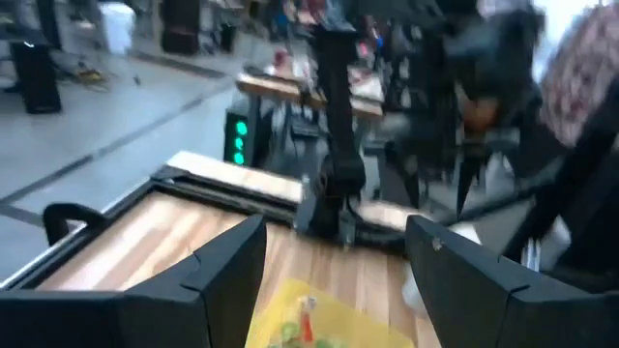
- I'm trying to tell which is farther from the camera, the spot at pixel (63,85) or the spot at pixel (257,304).
= spot at pixel (63,85)
- I'm trying to tell which is farther from the camera, the spot at pixel (460,190) or the spot at pixel (538,263).
= spot at pixel (538,263)
- I'm trying to tell which is farther from the camera, the spot at pixel (129,254) or the spot at pixel (344,216).
= spot at pixel (344,216)
- Give the 3D distance separating the spot at pixel (460,190) and the spot at pixel (344,216). Measure in millimeters.
= 285
- Tell me how far into the scene the spot at pixel (347,258) sits, measured from the camera. Measure in millimeters.
= 597
